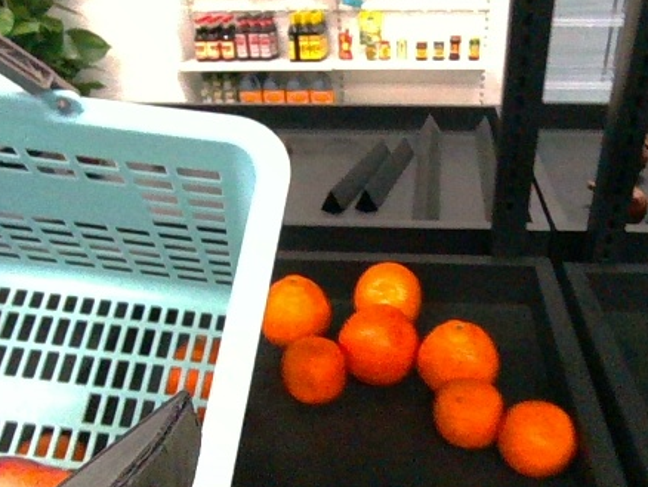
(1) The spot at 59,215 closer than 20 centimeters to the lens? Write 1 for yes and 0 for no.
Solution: 0
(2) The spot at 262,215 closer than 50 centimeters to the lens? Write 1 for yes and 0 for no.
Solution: 1
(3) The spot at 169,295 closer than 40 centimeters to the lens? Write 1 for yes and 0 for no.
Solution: 0
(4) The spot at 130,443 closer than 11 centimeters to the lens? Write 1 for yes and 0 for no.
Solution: 1
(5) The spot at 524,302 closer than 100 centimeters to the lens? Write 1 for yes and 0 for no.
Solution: 1
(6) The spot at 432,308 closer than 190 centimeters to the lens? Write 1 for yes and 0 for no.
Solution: 1
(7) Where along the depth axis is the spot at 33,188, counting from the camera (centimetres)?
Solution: 39.3
